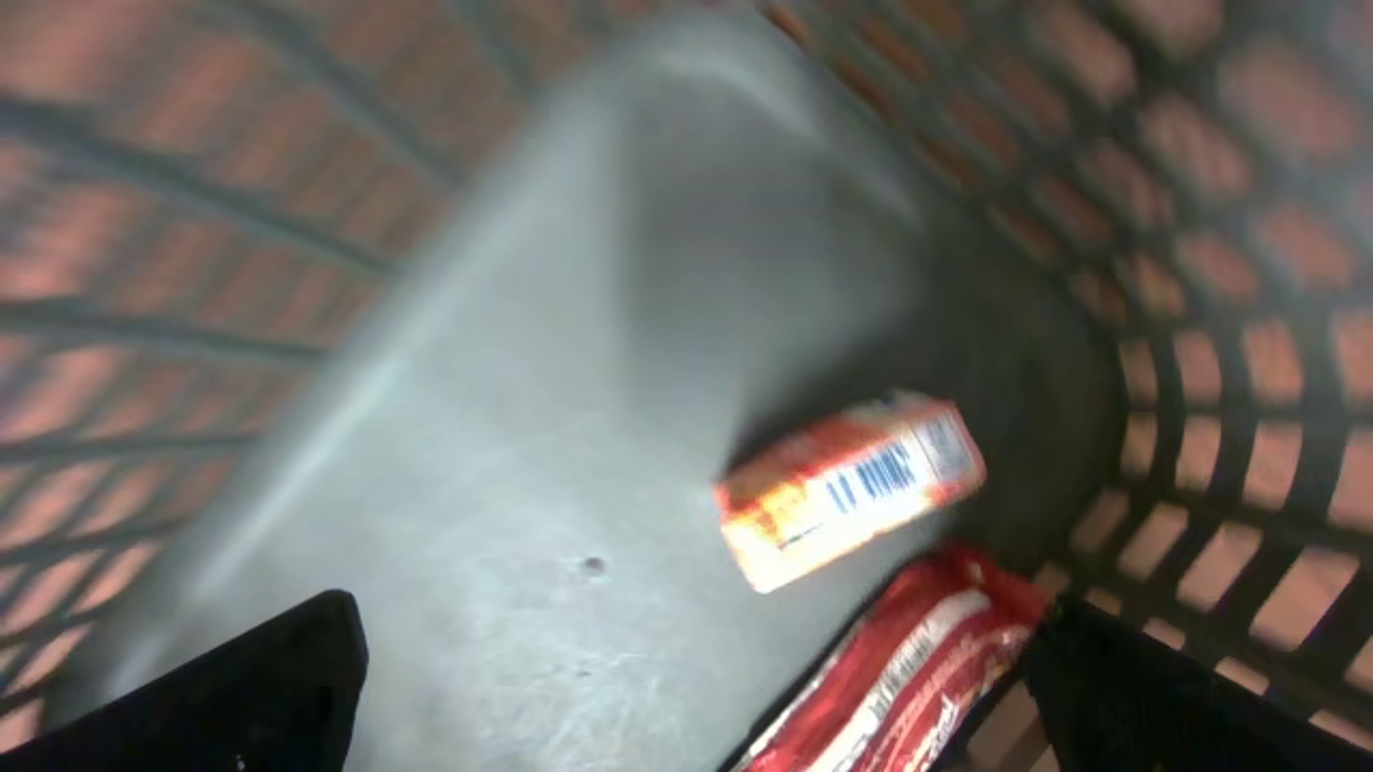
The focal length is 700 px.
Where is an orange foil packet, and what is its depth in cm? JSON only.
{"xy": [880, 464], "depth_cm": 19.8}
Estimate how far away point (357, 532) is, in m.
0.25
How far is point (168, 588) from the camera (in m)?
0.24
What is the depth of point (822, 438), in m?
0.22
